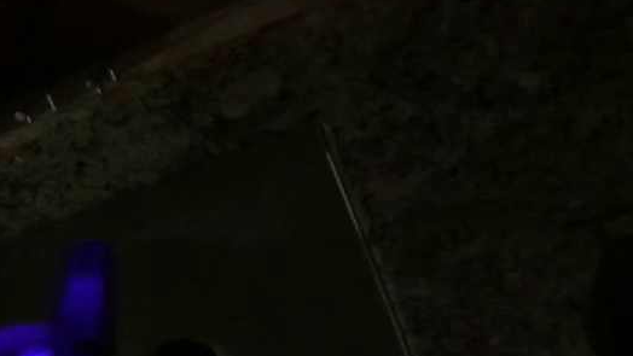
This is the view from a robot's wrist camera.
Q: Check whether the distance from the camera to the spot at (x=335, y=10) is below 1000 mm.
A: yes
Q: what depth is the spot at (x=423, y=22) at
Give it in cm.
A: 81.8 cm
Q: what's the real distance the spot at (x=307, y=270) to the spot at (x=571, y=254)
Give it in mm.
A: 292 mm
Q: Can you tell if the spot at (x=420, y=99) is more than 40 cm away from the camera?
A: yes
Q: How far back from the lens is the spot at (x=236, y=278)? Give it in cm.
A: 103.6 cm
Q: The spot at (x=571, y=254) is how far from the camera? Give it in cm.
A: 90.2 cm
